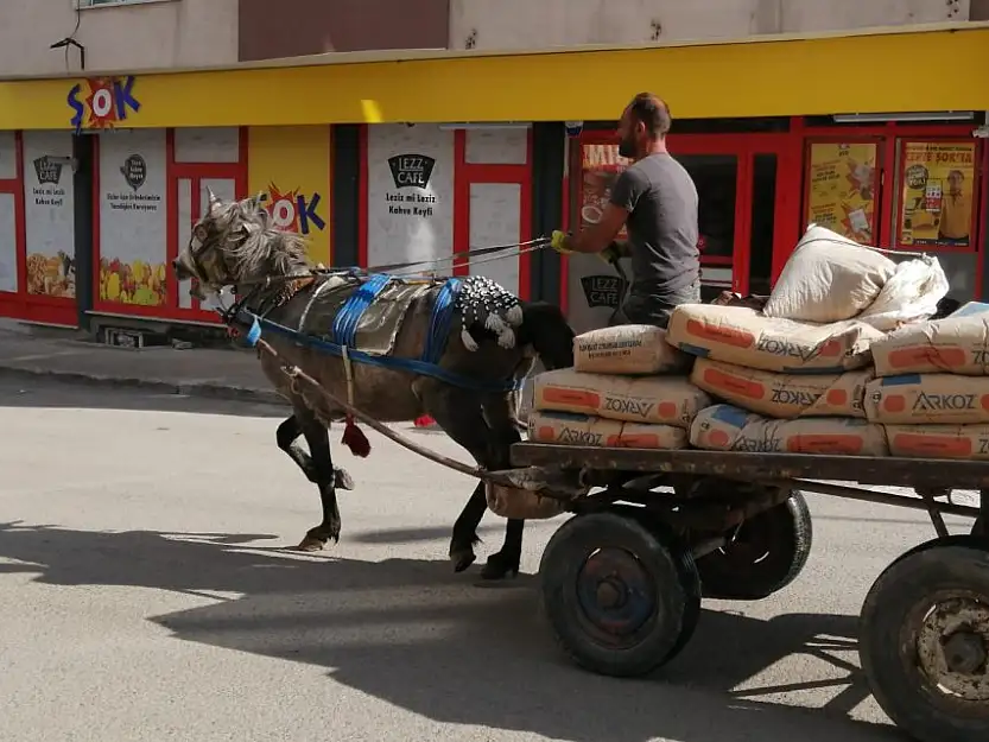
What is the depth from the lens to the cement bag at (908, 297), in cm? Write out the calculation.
Edge pixels: (936, 256), (879, 330)
True size across the view ≈ 34.6 cm
Apparent size = sqrt((936 - 879)^2 + (330 - 256)^2) = 93 px
Focal length ≈ 1320 px
Depth = focal length * true size / apparent size = 1320 * 34.6 / 93 = 491.1 cm
